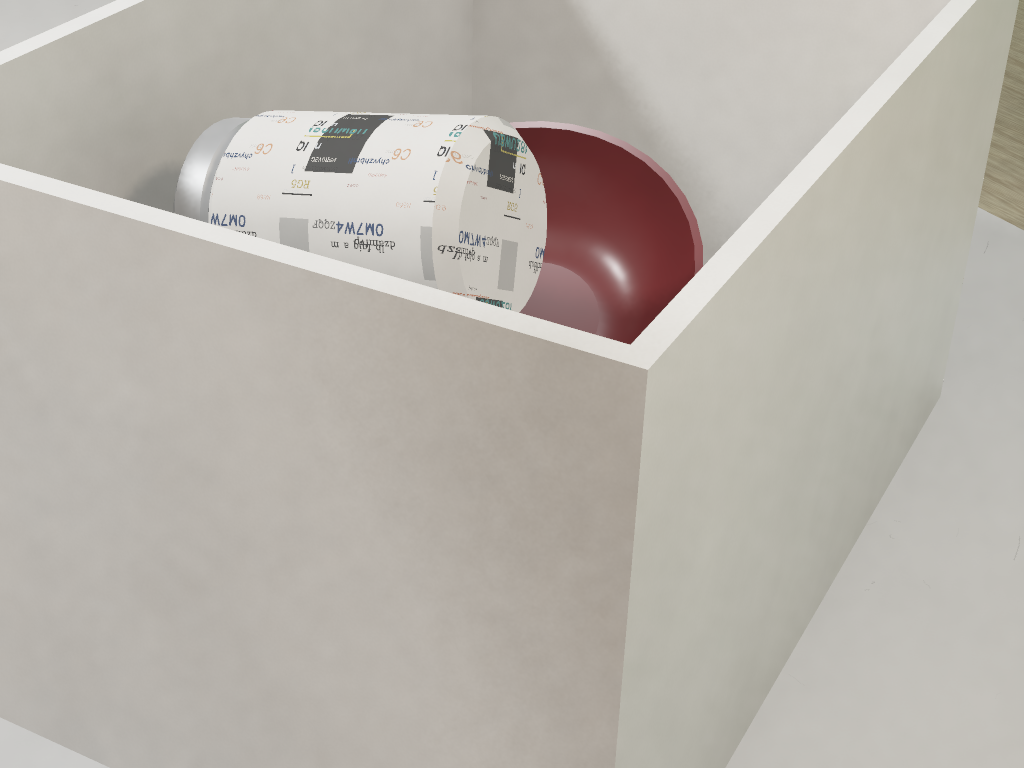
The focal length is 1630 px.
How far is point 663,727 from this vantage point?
475mm

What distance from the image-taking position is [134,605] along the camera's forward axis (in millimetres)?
509

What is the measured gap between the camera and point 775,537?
0.539m

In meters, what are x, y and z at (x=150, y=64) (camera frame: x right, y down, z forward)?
(-0.129, -0.114, 0.582)

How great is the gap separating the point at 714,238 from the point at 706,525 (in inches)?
13.74

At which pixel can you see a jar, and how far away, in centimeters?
[380,195], 51.2 centimeters

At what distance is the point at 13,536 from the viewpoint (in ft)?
1.715

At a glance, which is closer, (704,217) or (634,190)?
(634,190)

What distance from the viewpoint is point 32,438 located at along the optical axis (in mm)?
494

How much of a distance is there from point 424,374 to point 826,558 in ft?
0.903

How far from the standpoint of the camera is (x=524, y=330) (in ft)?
1.263

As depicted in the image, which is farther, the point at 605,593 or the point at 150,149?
the point at 150,149

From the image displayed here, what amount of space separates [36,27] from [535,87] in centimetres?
51.5

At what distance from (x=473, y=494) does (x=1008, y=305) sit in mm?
516

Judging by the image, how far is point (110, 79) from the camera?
56.5 centimetres

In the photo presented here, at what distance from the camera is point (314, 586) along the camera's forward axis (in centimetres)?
46.3

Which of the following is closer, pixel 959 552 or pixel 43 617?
pixel 43 617

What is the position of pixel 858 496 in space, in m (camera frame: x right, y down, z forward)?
(0.139, 0.045, 0.654)
